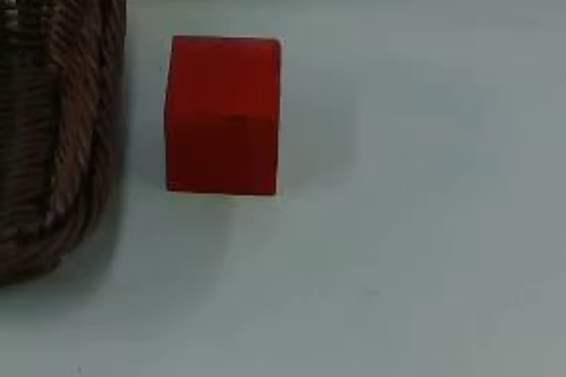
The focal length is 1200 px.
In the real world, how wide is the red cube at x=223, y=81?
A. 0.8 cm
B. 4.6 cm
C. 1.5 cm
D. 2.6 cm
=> B
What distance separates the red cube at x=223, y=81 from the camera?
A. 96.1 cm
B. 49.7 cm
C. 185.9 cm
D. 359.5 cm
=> B
